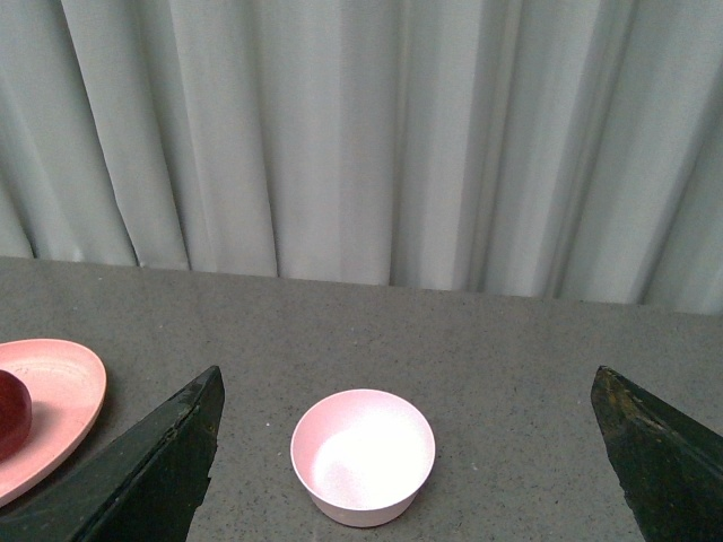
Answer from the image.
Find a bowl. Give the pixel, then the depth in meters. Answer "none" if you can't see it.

[362, 455], 0.419 m

